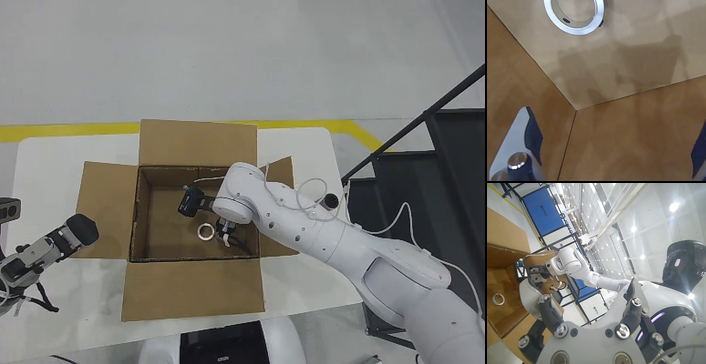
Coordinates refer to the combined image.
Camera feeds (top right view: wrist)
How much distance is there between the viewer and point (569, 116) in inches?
9.38

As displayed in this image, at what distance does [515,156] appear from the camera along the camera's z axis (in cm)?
8.7

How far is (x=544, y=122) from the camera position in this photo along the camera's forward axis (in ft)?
0.66

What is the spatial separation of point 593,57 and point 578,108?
85 millimetres

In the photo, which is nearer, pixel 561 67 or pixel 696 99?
pixel 696 99

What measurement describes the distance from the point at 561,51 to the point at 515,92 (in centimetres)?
5.9

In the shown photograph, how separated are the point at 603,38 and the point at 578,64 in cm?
4.3

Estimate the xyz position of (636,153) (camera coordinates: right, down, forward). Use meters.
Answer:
(0.036, 0.060, 0.166)

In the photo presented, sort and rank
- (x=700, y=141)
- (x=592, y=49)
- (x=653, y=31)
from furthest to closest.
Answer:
(x=592, y=49) > (x=653, y=31) > (x=700, y=141)

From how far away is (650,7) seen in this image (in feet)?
0.50

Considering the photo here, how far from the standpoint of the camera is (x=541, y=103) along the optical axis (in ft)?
0.67

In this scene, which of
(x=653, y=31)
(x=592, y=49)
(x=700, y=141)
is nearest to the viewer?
(x=700, y=141)

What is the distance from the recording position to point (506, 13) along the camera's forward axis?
0.591 ft

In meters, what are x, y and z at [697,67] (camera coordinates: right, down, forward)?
(0.107, -0.025, 0.182)

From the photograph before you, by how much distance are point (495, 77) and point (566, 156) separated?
10.7cm

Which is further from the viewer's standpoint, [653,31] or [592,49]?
[592,49]

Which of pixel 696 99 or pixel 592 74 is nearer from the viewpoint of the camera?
pixel 696 99

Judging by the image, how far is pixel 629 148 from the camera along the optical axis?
0.570 feet

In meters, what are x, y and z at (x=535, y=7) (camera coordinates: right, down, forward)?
(-0.055, -0.073, 0.171)

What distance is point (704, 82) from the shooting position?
0.595ft

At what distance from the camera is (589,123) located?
22.6 cm

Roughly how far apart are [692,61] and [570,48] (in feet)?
0.42
